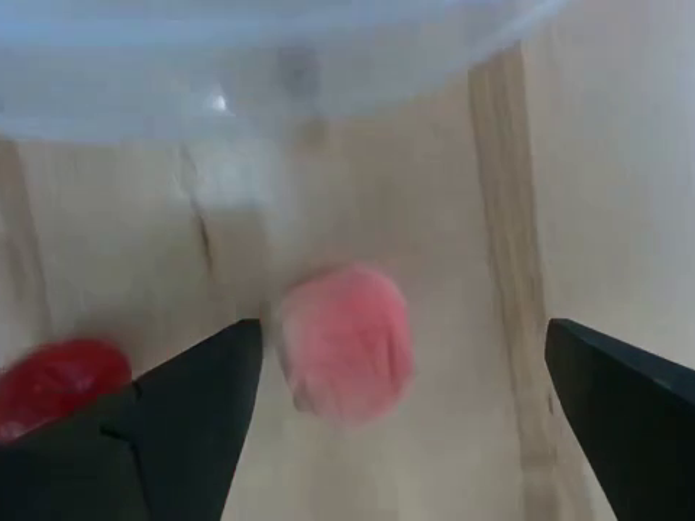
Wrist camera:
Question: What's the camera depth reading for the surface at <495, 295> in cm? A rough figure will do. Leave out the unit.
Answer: 11

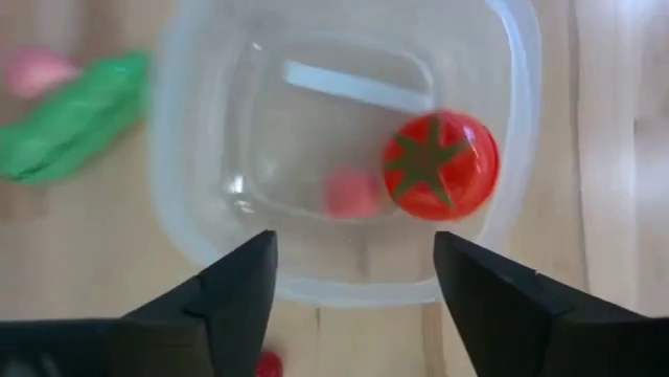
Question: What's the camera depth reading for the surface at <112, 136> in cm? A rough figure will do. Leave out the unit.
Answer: 18

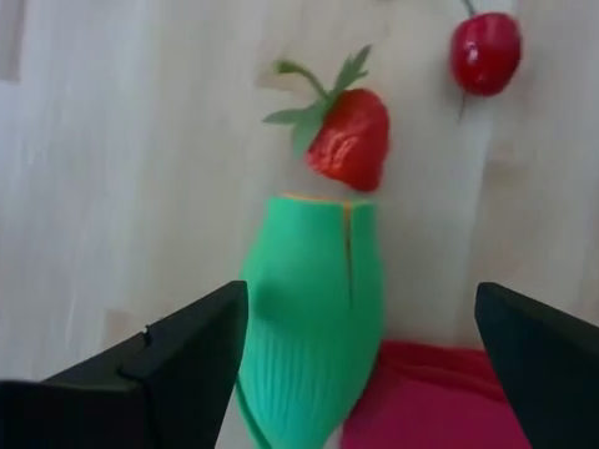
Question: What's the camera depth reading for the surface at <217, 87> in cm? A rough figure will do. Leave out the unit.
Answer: 18

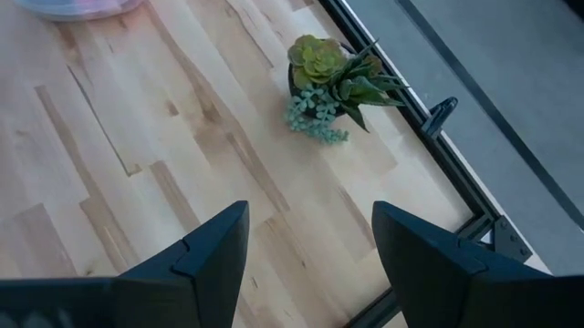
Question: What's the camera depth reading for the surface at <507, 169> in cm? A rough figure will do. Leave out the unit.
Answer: 155

